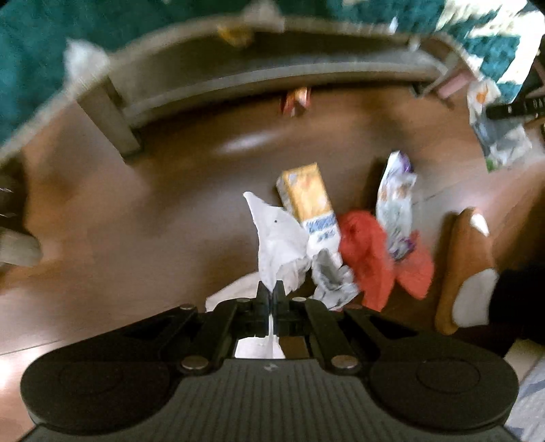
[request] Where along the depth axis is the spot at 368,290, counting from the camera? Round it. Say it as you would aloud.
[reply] Thirty-two centimetres
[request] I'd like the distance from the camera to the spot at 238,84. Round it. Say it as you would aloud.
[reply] Twenty-five centimetres
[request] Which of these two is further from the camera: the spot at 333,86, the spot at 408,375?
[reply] The spot at 333,86
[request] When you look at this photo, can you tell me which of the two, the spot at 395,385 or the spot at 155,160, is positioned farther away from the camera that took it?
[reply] The spot at 155,160
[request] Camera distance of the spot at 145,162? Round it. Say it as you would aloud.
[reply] Thirty-two centimetres
